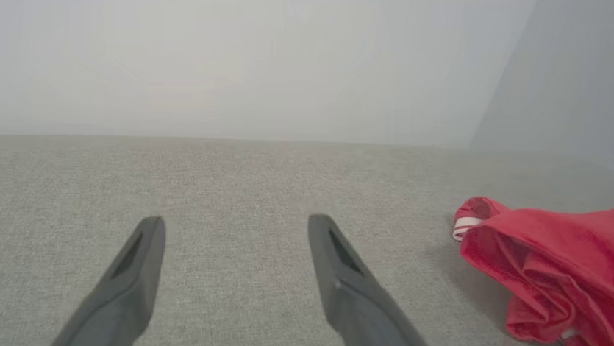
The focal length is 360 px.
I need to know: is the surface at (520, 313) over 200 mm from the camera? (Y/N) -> Y
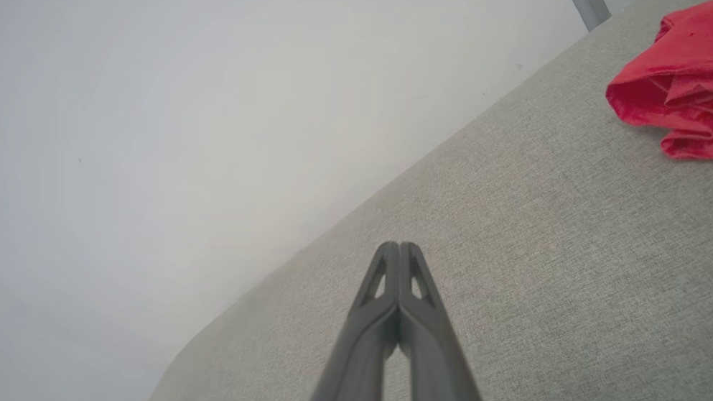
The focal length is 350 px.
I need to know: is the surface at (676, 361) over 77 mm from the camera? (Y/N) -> Y
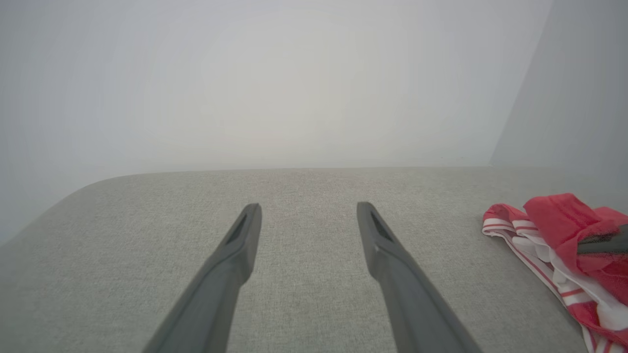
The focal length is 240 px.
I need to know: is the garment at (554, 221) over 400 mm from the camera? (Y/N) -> N
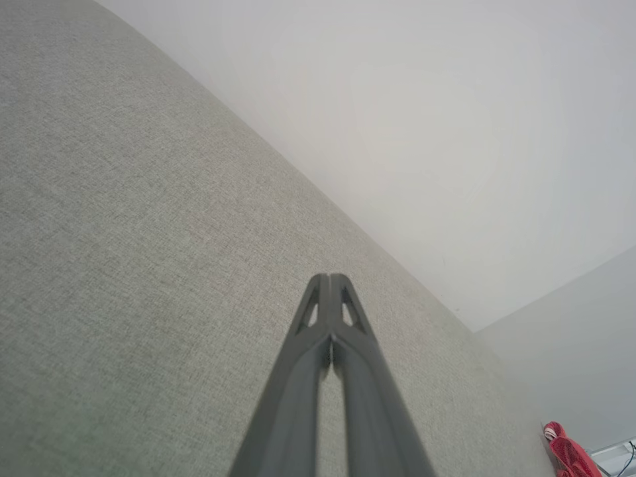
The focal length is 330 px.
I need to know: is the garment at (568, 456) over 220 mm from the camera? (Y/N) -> Y
